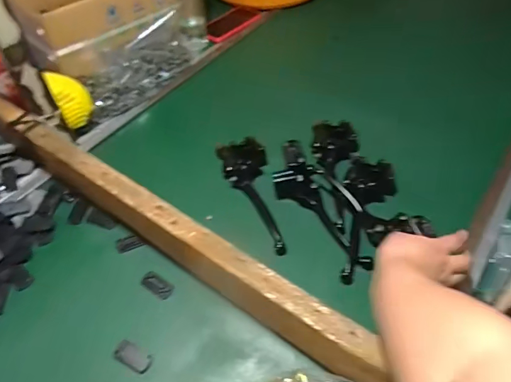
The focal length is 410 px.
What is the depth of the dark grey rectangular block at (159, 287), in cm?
57.1
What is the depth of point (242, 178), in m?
0.629
